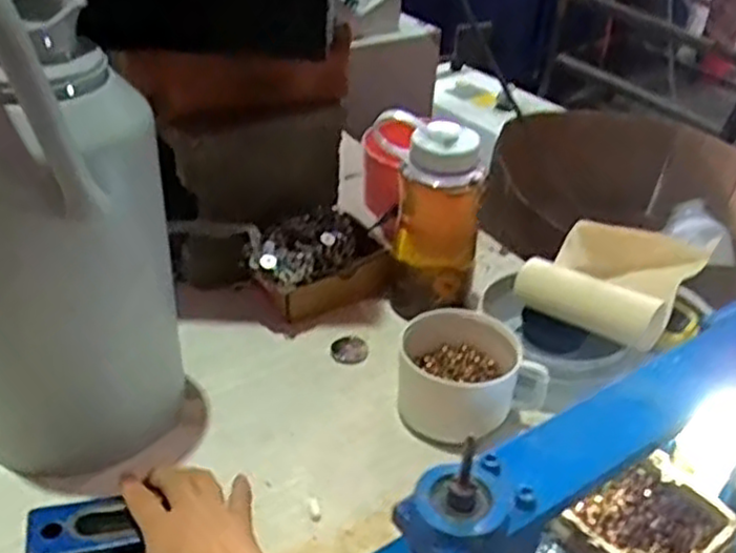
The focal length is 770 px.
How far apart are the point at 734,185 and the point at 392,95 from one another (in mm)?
732

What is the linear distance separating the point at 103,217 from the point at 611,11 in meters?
2.17

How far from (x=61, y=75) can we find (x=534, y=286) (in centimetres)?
47.4

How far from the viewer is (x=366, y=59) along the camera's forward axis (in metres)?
1.57

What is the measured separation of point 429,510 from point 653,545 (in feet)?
0.85

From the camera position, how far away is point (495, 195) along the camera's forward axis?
1290 mm

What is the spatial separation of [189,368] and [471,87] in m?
1.44

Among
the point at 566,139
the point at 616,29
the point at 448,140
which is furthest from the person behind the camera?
the point at 616,29

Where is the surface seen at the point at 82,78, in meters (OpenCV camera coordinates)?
(-0.195, -0.135, 0.538)

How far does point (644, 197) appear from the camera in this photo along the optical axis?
168.0 cm

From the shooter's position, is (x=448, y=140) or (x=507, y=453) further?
(x=448, y=140)

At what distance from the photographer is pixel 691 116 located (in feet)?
7.37

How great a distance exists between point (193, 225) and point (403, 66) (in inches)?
33.40

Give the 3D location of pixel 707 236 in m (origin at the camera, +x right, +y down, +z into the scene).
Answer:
(0.714, -0.085, 1.586)

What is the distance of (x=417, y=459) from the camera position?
66.9 centimetres

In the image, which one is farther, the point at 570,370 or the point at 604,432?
the point at 570,370

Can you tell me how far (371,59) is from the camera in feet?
5.13

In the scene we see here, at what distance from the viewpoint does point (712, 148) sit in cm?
149.1

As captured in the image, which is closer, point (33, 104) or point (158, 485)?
point (33, 104)

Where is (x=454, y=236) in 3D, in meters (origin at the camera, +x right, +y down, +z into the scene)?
(0.094, -0.044, 0.839)

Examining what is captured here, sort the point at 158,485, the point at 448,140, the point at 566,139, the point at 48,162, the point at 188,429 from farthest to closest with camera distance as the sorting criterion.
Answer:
the point at 566,139 > the point at 448,140 > the point at 188,429 > the point at 158,485 > the point at 48,162

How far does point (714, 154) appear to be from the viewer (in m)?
1.50

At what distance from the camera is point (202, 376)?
74.6cm
